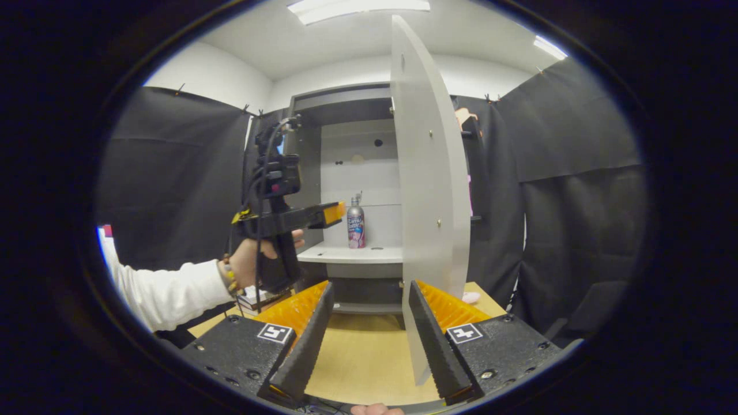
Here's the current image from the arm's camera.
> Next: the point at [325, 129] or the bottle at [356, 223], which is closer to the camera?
The bottle at [356, 223]
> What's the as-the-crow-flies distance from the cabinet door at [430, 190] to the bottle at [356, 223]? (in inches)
Around 20.7 inches
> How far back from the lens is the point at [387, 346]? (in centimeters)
Around 43.9 centimeters
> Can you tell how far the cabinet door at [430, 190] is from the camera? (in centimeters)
Around 18.7 centimeters
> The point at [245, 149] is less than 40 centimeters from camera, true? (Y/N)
N
